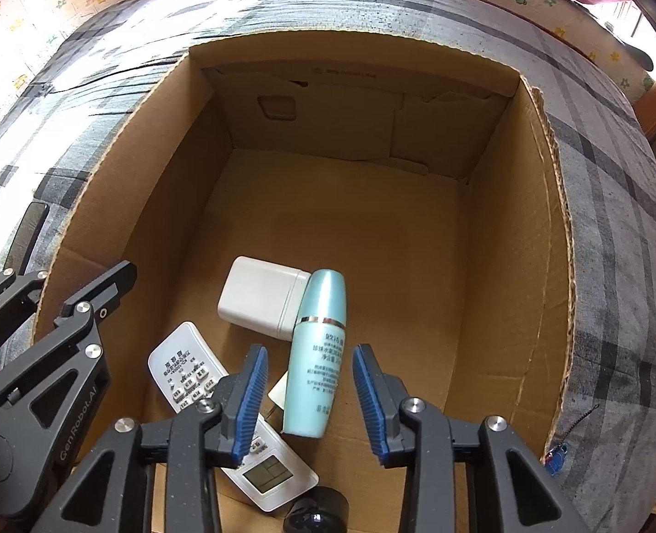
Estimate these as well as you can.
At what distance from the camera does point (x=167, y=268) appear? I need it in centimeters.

It's about 18.0 centimeters away.

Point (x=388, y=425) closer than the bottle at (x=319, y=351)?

Yes

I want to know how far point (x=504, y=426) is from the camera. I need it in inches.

Estimated at 2.5 inches.

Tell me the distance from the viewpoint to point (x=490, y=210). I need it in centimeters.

Point (x=490, y=210) sits about 15.6 centimeters away.

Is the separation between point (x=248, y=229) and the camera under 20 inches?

Yes

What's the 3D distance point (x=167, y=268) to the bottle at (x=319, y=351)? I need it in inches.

5.1 inches

